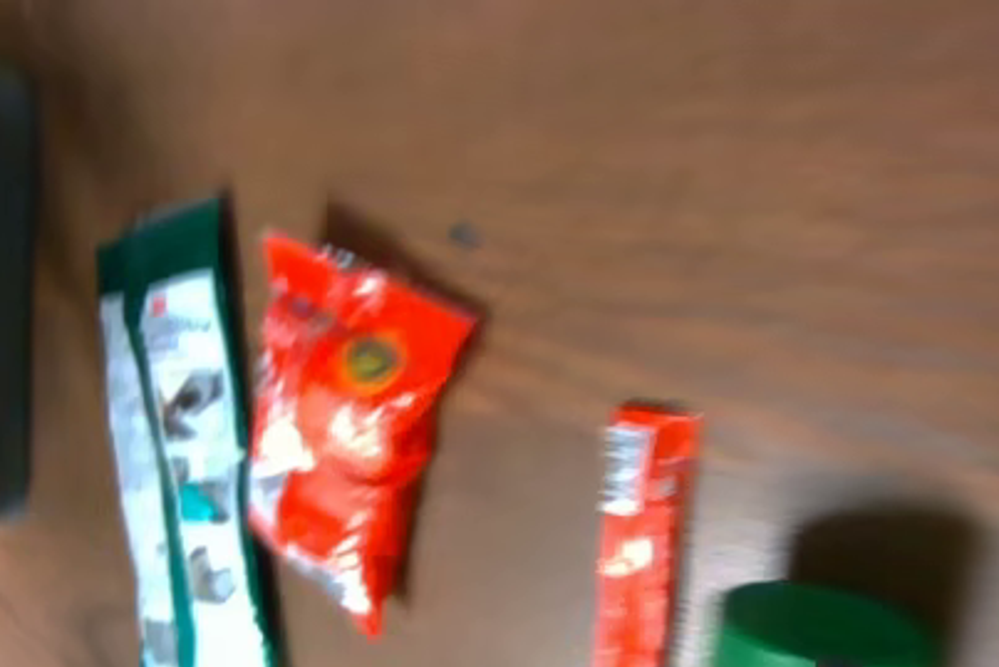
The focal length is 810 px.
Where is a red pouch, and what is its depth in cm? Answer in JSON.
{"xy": [363, 338], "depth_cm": 35.3}
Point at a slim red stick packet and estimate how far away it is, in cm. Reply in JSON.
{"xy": [650, 435], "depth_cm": 30.2}
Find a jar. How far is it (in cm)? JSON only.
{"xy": [794, 623], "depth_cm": 24.5}
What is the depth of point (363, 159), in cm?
37.2
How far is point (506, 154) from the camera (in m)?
0.33
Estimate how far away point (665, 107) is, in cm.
29.0
